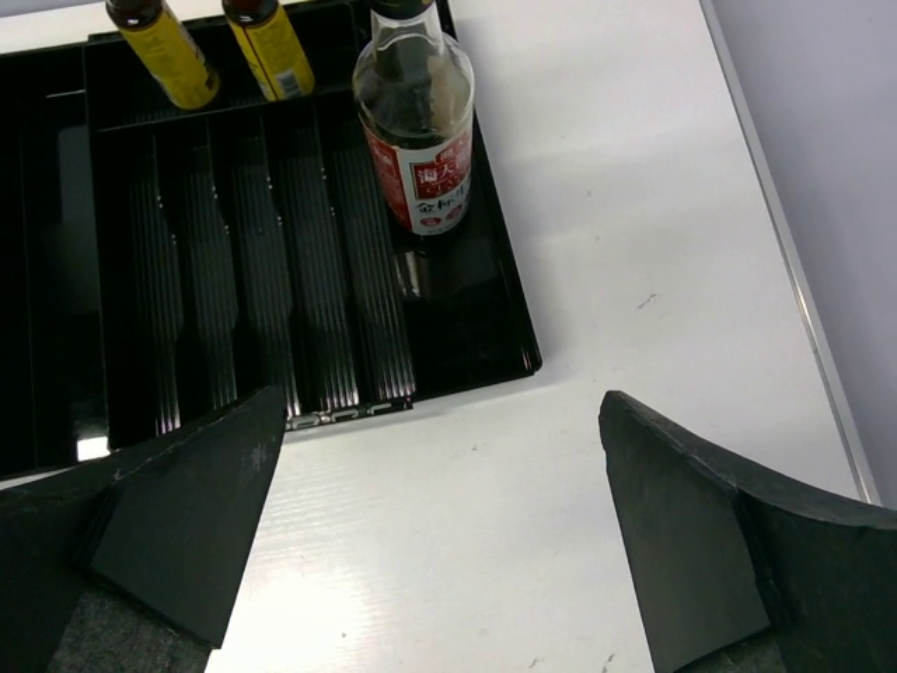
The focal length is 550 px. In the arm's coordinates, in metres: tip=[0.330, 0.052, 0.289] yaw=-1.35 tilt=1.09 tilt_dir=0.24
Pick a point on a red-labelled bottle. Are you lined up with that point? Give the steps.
Red-labelled bottle: at (416, 126)
Where the gripper would land, going straight down: (464, 436)
Gap right in the picture: about -0.021 m
Gap up in the picture: about 0.151 m
Picture right, in the arm's axes = (cos(yaw), sin(yaw)) = (cos(-1.35), sin(-1.35)) = (0.219, -0.976)
Picture up, in the arm's axes = (-sin(yaw), cos(yaw)) = (0.976, 0.219)
Move = gap right * picture right + gap up * picture up = -0.021 * (0.219, -0.976) + 0.151 * (0.976, 0.219) = (0.143, 0.054) m
New position = tip + move = (0.330, 0.052) + (0.143, 0.054) = (0.473, 0.106) m
Length of the move = sqrt(0.143^2 + 0.054^2) = 0.153 m
Lined up (within 0.02 m)? 0.153 >= 0.02, so no
